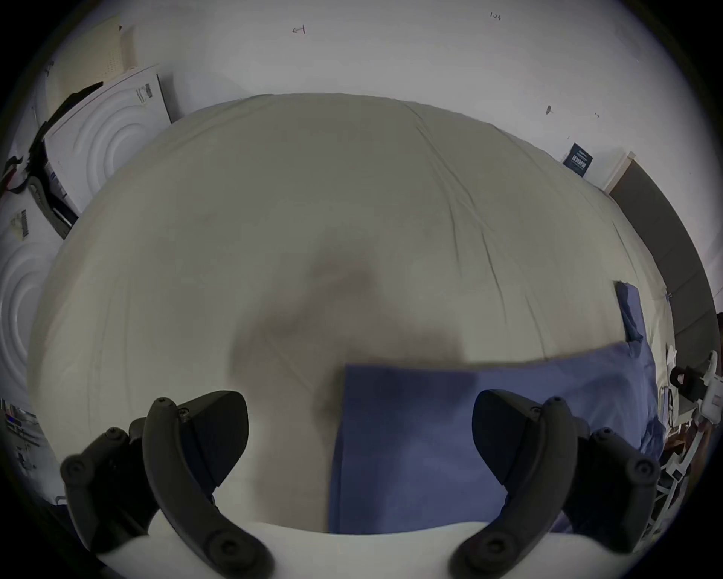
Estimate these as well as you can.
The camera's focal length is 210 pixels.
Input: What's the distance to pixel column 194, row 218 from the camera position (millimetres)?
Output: 170 mm.
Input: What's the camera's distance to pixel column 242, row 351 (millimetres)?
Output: 124 mm from the camera.
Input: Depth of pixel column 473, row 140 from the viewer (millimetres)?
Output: Pixel column 473, row 140 sits about 335 mm away.
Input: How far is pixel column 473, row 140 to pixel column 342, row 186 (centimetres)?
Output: 34.8 cm or so.
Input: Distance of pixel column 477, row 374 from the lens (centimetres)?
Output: 12.7 cm from the camera.
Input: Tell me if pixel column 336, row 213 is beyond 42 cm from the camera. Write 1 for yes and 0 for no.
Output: 0
